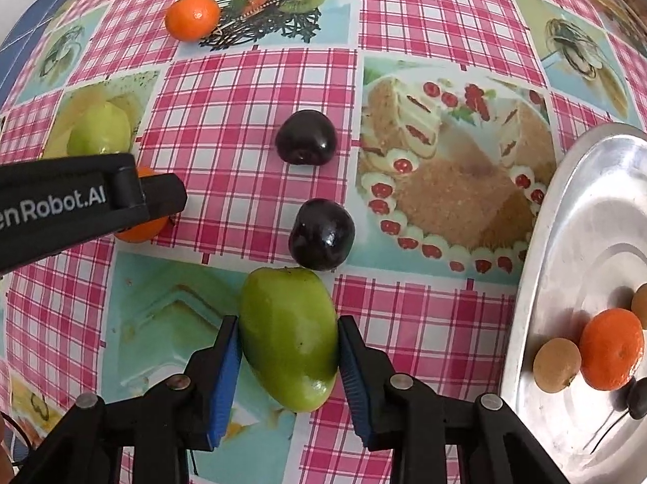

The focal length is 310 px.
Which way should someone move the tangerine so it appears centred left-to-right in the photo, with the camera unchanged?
Right

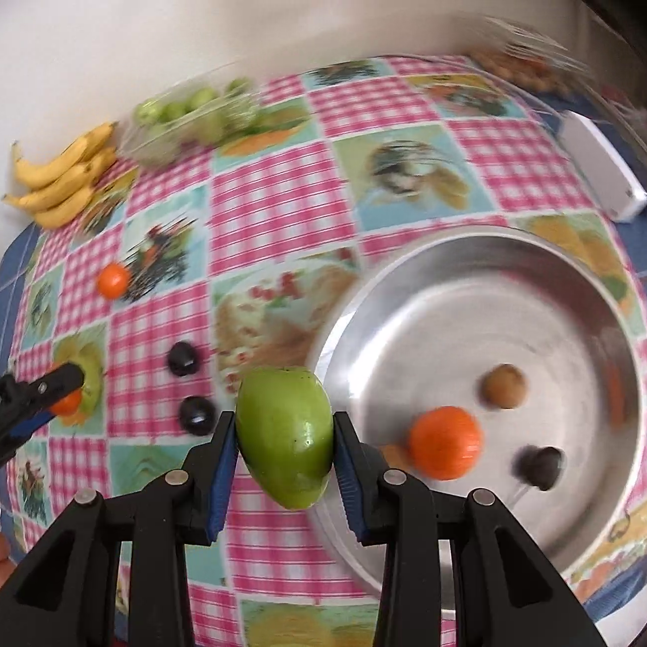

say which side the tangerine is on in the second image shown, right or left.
Right

